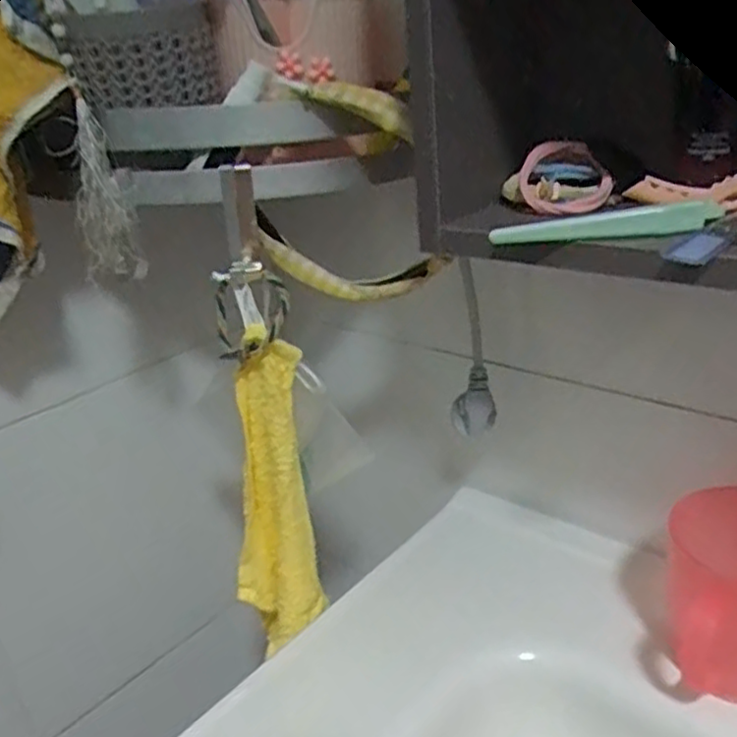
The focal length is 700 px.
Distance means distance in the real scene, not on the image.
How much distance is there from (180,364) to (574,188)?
39.3 cm

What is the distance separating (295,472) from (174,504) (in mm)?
271

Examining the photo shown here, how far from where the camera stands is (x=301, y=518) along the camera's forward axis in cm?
50.1

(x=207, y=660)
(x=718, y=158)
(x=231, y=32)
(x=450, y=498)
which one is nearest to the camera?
(x=718, y=158)

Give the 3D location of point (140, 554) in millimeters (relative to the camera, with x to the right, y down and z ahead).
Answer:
(-227, 185, 698)

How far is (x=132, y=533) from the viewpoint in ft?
2.253

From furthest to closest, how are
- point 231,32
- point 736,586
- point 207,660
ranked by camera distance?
point 207,660 > point 231,32 > point 736,586

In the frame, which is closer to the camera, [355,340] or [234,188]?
[234,188]

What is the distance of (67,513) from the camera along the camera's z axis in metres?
0.633

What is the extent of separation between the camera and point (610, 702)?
1.429 ft

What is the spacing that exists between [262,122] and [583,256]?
0.218 meters

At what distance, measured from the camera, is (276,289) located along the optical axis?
45.0 cm

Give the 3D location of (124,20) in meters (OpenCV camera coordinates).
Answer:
(-0.136, -0.194, 0.392)

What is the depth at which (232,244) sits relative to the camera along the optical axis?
46.6 centimetres

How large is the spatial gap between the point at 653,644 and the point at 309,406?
0.280m

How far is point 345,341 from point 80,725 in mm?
435

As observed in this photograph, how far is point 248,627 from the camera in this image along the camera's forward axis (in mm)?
765

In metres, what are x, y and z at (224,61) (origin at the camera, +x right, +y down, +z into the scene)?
(-0.092, -0.197, 0.450)

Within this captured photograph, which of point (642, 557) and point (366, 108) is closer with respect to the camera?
point (366, 108)

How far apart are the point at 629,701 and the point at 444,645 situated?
0.118 meters

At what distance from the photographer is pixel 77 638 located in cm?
66.4

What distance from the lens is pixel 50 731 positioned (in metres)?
0.638

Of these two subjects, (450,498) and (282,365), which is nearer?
(282,365)
